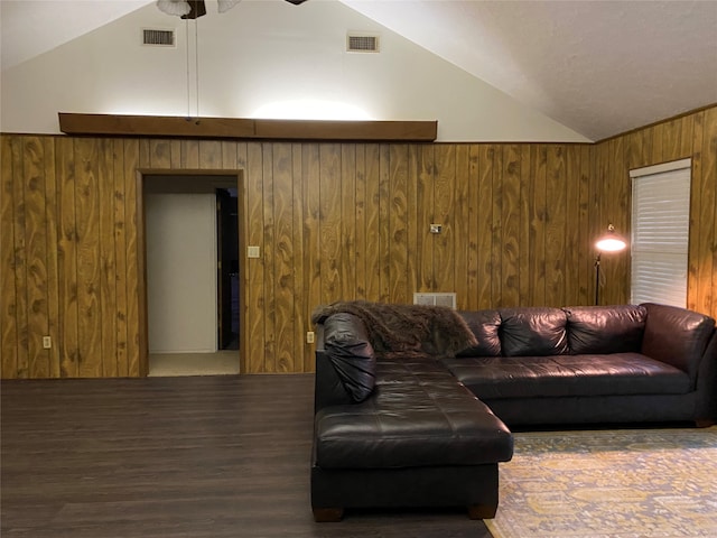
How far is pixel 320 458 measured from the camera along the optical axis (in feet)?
7.80

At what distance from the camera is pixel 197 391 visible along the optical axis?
15.0 ft

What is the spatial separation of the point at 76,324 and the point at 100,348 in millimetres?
338

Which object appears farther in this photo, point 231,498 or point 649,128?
point 649,128

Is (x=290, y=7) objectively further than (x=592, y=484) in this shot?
Yes

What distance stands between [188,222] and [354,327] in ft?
12.3

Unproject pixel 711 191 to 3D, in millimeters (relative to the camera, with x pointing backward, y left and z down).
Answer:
(-3854, -2785, -614)

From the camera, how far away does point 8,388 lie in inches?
185

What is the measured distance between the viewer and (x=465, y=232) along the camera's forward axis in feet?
17.6

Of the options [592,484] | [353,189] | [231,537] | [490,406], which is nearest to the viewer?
[231,537]

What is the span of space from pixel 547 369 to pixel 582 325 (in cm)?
77

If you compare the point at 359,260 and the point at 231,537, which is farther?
the point at 359,260

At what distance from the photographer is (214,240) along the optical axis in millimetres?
6176

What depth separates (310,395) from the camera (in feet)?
14.7

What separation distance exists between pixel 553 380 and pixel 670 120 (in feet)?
8.45

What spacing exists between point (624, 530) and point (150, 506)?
2.38 m

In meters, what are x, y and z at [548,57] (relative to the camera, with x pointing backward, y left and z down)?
(-4.15, -1.61, -1.79)

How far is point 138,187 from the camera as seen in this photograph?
504cm

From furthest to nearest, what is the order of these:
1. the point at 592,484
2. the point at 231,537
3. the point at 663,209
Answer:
the point at 663,209
the point at 592,484
the point at 231,537

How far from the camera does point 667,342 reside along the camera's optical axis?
381cm

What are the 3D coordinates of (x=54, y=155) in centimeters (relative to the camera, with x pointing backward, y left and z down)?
(-493, 307, -115)

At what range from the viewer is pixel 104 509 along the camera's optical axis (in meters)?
2.56

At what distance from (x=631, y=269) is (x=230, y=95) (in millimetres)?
4455
